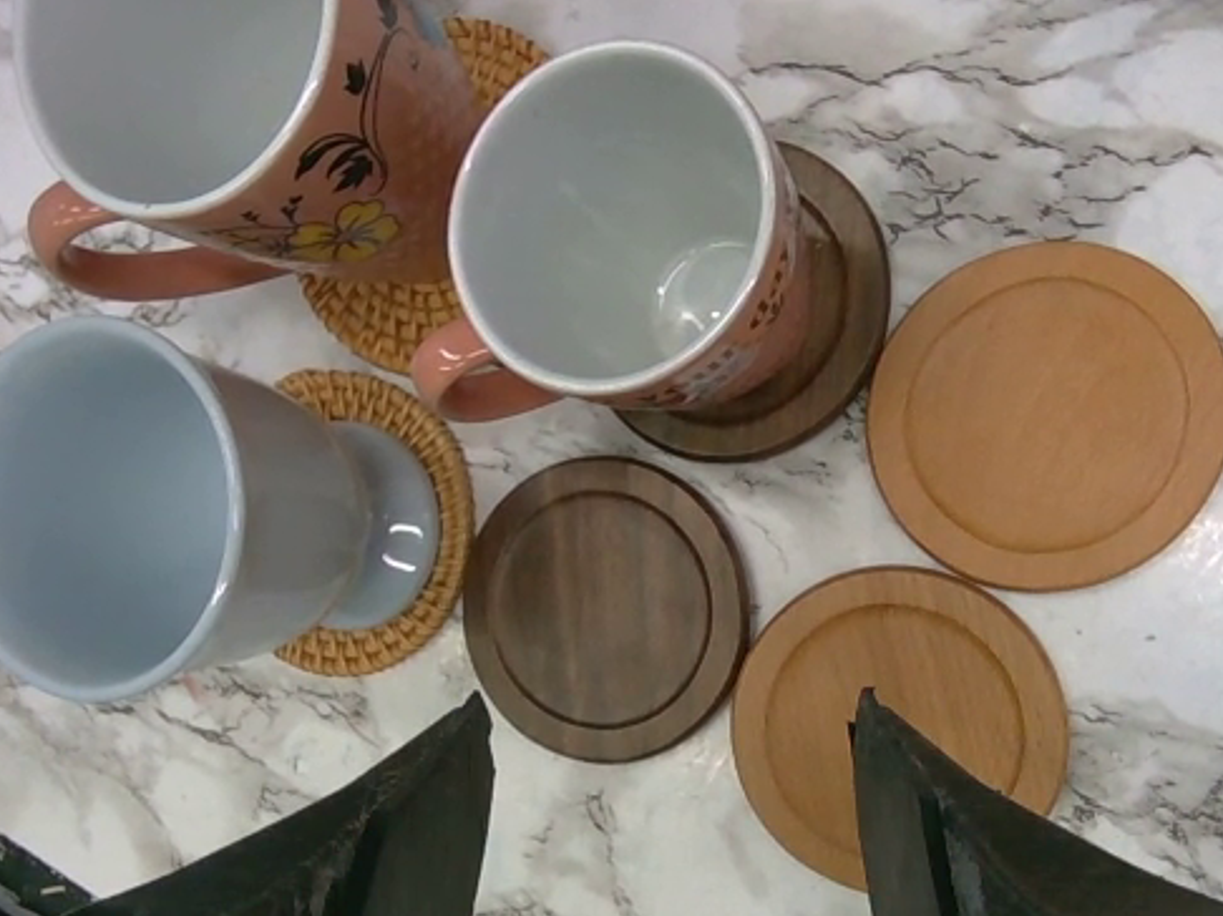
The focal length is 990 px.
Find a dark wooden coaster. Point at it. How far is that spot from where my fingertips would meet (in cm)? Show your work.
Where the fingertips would meet: pixel (670, 730), depth ≈ 14.9 cm
Dark wooden coaster: pixel (607, 605), depth ≈ 29.0 cm
Ahead = object depth - fingertip depth = 29.0 - 14.9 = 14.1 cm
Right of the fingertips ≈ -2.4 cm
Down from the fingertips ≈ -1.8 cm
Total distance = sqrt(ahead^2 + right^2 + down^2) = sqrt(14.1^2 + (-2.4)^2 + (-1.8)^2) = 14.4 cm
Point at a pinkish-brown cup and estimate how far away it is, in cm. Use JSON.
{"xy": [630, 247], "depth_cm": 25.5}
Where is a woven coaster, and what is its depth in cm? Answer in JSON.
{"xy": [343, 393], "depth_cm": 31.4}
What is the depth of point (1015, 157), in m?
0.260
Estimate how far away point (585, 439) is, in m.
0.296
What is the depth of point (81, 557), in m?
0.249
